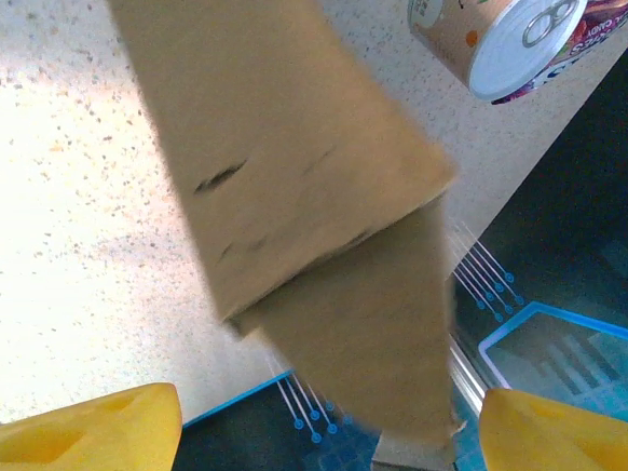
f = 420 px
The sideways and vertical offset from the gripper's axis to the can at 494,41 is 8.6 centimeters right and 7.3 centimeters up.
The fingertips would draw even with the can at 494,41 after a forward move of 18.1 centimeters.
